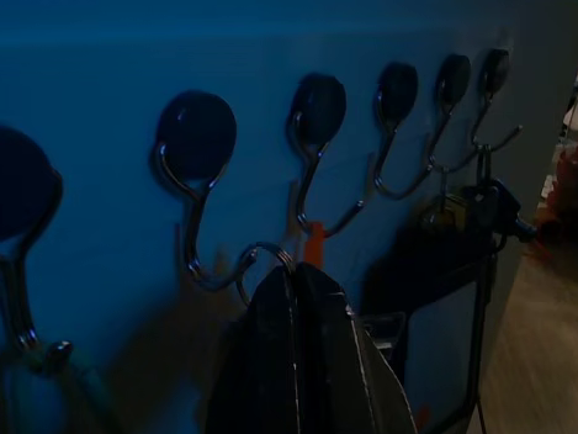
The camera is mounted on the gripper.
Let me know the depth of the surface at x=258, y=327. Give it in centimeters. Maybe 8.4 cm.
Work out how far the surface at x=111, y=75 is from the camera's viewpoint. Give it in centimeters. I'd estimate 8.7 cm.
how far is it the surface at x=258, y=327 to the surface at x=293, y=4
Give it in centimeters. The distance is about 7.9 cm.
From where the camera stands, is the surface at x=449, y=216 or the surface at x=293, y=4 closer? Closer: the surface at x=293, y=4
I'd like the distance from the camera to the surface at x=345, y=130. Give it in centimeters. About 15.0 cm.
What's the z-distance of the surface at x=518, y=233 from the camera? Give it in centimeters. 24.1 cm from the camera.
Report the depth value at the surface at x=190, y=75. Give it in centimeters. The camera is 10.1 cm from the surface at x=190, y=75.
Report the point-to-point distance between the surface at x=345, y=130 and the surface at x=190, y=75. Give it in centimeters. Straight line: 6.1 cm.
